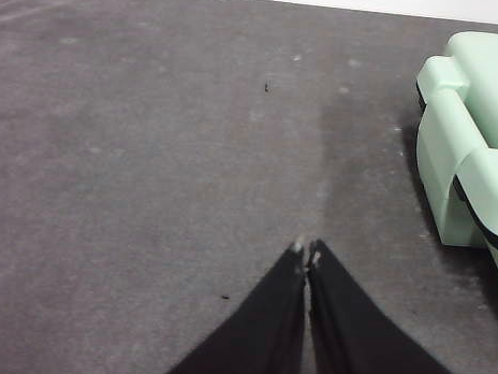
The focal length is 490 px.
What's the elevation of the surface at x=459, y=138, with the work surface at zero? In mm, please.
70 mm.
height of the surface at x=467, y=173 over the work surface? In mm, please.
68 mm.
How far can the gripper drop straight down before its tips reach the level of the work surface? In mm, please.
119 mm.
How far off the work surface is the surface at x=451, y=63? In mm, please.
79 mm.
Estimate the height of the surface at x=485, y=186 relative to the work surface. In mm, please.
73 mm.
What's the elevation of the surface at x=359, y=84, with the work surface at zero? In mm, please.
0 mm.
